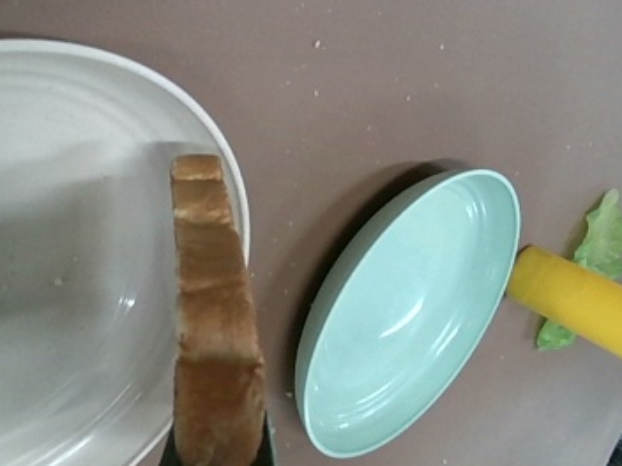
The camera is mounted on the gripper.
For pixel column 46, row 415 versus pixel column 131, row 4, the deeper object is pixel column 46, row 415.
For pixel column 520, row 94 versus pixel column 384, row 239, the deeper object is pixel column 520, row 94.
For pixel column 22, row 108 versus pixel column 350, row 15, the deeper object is pixel column 350, row 15.
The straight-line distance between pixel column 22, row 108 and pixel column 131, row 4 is five centimetres.
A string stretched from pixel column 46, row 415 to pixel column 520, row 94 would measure thirty-five centimetres.
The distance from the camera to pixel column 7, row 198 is twenty-two centimetres.
